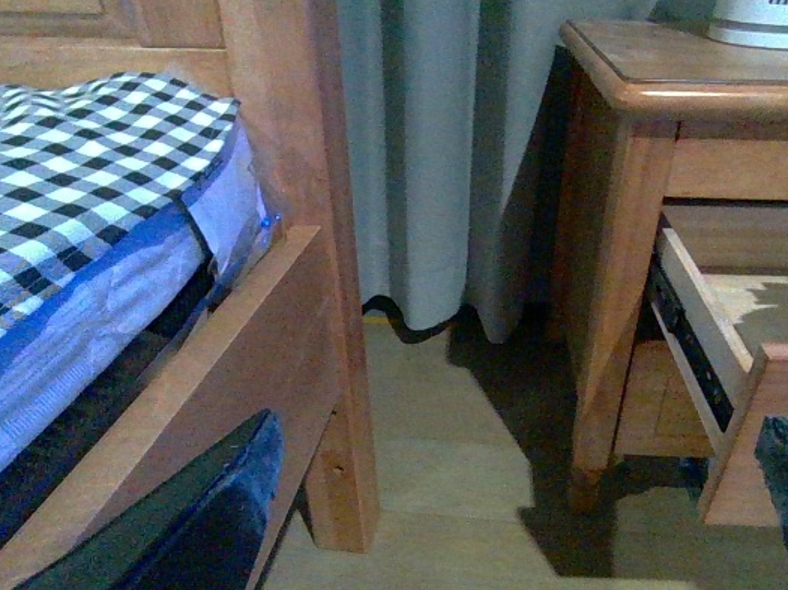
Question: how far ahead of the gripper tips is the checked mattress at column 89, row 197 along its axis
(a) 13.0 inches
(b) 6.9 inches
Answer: (b) 6.9 inches

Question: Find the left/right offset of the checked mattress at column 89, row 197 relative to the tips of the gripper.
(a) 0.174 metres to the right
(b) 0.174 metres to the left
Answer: (b) 0.174 metres to the left

